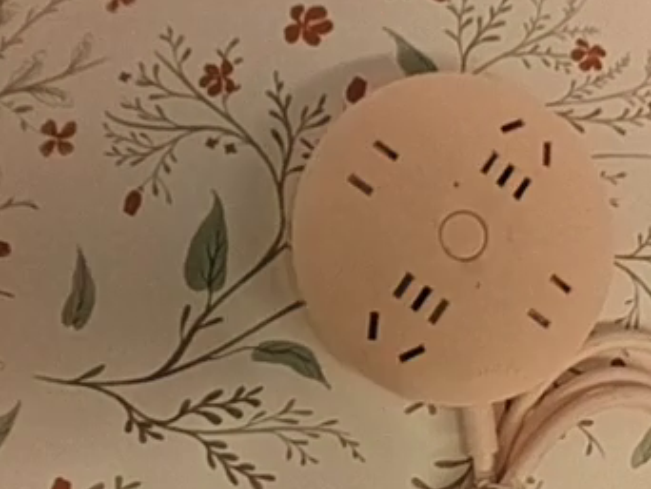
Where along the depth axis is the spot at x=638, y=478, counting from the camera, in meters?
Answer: It's roughly 0.21 m from the lens.
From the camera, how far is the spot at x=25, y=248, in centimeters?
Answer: That's 20 cm.
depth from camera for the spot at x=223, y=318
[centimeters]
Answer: 21 cm from the camera.
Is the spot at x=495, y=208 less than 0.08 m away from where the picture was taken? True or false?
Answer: false
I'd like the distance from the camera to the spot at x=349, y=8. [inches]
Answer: 9 in, roughly.
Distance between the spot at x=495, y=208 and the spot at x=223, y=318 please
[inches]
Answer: About 4 in, straight-line.
